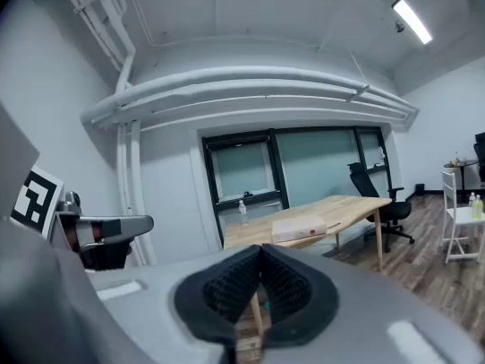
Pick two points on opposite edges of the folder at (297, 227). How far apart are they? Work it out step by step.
Actual span ≈ 32.5 cm
Opposite edges: (271, 233), (325, 222)
Apparent span = √((325 - 271)² + (233 - 222)²) = 55 px
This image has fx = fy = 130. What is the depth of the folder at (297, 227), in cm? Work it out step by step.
Distance = focal length × actual span / apparent span = 130 × 32.5 / 55 = 76.8 cm
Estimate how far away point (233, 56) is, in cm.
135.7
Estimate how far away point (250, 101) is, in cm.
143.3
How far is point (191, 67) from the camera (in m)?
1.224
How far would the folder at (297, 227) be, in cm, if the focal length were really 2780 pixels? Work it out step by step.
Distance = focal length × actual span / apparent span = 2780 × 32.5 / 55 = 1642.7 cm
